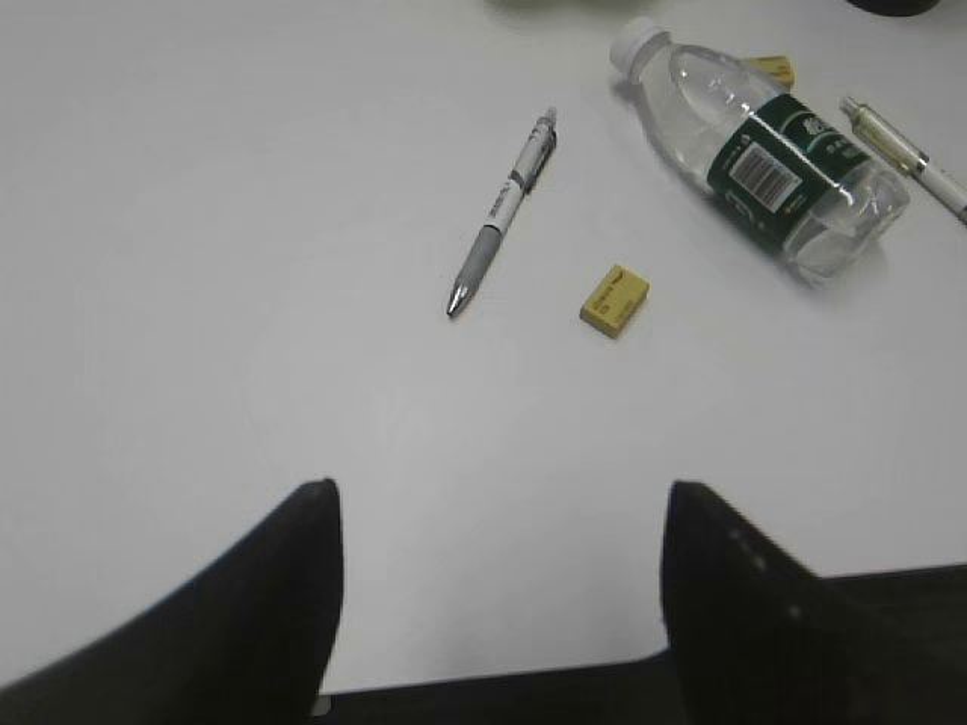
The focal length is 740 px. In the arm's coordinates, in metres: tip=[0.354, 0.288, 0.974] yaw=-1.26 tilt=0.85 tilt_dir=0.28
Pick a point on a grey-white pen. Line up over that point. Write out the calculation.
Grey-white pen: at (505, 210)
Spot straight below the gripper: (474, 648)
Gap right in the picture ~ 0.014 m
Gap up in the picture ~ 0.214 m
Picture right, in the arm's axes = (cos(yaw), sin(yaw)) = (cos(-1.26), sin(-1.26)) = (0.306, -0.952)
Picture up, in the arm's axes = (-sin(yaw), cos(yaw)) = (0.952, 0.306)
Move = gap right * picture right + gap up * picture up = 0.014 * (0.306, -0.952) + 0.214 * (0.952, 0.306) = (0.208, 0.052) m
Goal = tip + move = (0.354, 0.288) + (0.208, 0.052) = (0.562, 0.340) m
Length of the move = sqrt(0.208**2 + 0.052**2) = 0.214 m
Already lined up (within 0.02 m)? 0.214 >= 0.02, so no
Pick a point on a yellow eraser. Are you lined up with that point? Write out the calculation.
Yellow eraser: at (615, 299)
Spot straight below the gripper: (474, 648)
Gap right in the picture ~ 0.068 m
Gap up in the picture ~ 0.159 m
Picture right, in the arm's axes = (cos(yaw), sin(yaw)) = (cos(-1.26), sin(-1.26)) = (0.306, -0.952)
Picture up, in the arm's axes = (-sin(yaw), cos(yaw)) = (0.952, 0.306)
Move = gap right * picture right + gap up * picture up = 0.068 * (0.306, -0.952) + 0.159 * (0.952, 0.306) = (0.172, -0.016) m
Goal = tip + move = (0.354, 0.288) + (0.172, -0.016) = (0.526, 0.272) m
Length of the move = sqrt(0.172**2 + (-0.016)**2) = 0.173 m
Lined up (within 0.02 m)? 0.173 >= 0.02, so no
